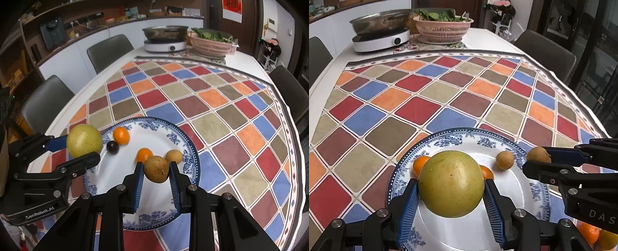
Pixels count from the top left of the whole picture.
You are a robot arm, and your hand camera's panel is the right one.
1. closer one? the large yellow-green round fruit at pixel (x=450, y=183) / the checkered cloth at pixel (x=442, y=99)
the large yellow-green round fruit
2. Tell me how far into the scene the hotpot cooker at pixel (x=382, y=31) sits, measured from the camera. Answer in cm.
47.5 centimetres
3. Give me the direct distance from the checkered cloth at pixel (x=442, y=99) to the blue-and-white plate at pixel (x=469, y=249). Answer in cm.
27.7 centimetres
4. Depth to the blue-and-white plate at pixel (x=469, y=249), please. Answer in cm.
14.6 centimetres
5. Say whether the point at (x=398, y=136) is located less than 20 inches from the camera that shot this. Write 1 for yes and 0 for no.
1
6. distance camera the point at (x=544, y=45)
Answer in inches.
25.9 inches
